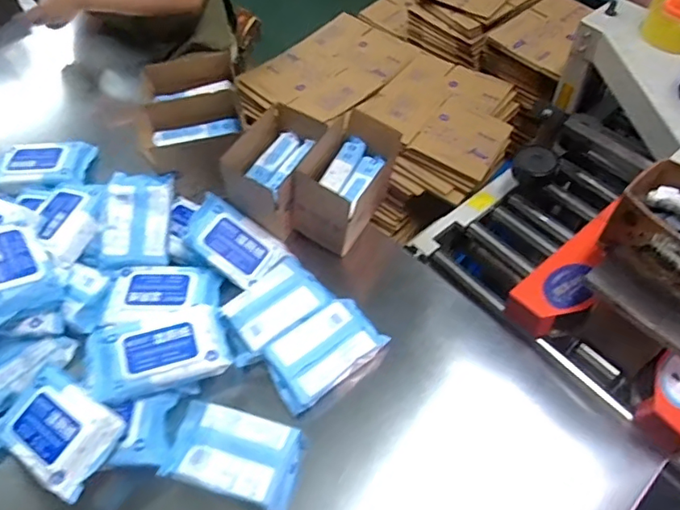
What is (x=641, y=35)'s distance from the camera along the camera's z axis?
999 millimetres

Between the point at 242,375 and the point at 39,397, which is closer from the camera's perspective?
the point at 39,397

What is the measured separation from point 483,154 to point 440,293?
35.8 centimetres

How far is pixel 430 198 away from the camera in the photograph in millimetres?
1032

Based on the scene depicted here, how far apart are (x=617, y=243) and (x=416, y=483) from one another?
1.493 feet

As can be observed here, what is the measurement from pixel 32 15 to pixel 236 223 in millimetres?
820

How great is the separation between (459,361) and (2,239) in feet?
2.319

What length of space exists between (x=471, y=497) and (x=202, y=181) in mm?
670

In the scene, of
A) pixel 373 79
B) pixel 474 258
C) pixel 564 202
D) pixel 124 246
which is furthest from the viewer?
pixel 373 79

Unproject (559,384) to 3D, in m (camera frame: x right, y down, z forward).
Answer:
(0.337, 0.199, 0.809)

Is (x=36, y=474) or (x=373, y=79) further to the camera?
(x=373, y=79)

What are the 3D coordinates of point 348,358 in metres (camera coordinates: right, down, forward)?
(0.013, 0.151, 0.778)

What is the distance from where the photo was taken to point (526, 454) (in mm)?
772

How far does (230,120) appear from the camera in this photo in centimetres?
98.2

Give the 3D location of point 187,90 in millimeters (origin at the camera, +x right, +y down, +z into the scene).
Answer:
(-294, -317, 1045)

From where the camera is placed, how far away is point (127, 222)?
89.7 cm

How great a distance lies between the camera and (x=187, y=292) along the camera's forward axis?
85.8 centimetres

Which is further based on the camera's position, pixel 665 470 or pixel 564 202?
pixel 564 202

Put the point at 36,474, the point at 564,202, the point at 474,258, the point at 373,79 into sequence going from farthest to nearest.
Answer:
the point at 373,79 > the point at 474,258 > the point at 564,202 > the point at 36,474

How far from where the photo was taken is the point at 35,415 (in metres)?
0.715

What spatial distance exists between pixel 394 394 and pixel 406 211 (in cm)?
40.9

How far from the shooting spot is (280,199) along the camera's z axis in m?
0.855

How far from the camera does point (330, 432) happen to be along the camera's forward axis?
773 mm
